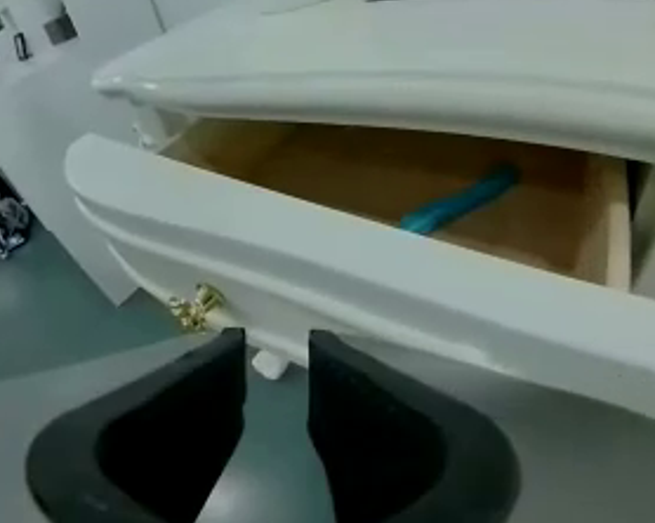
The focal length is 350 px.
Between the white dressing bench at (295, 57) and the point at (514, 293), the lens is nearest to the point at (514, 293).
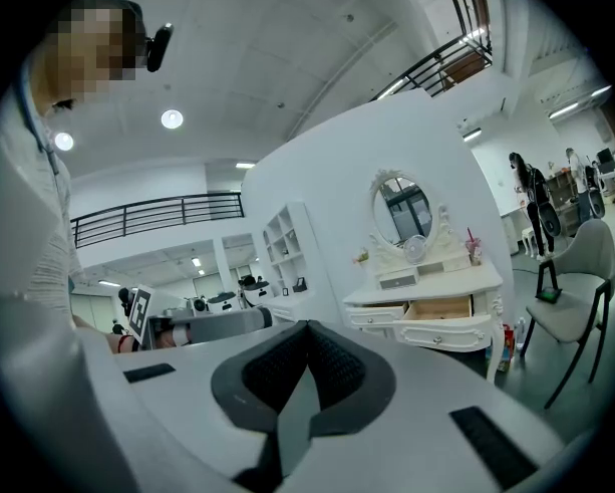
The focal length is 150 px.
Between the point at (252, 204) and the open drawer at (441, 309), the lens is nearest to the open drawer at (441, 309).
